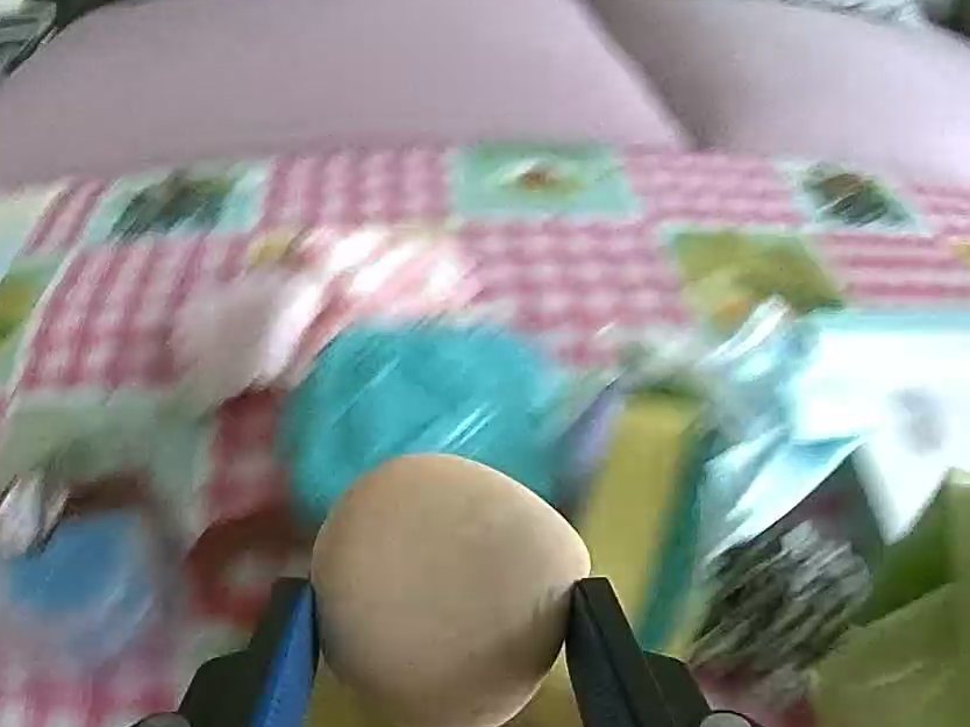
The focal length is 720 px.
The beige round soft puff width? Answer: 48 mm
Could you check which is nearer to the camera, the beige round soft puff or the leopard-print cloth? Answer: The beige round soft puff
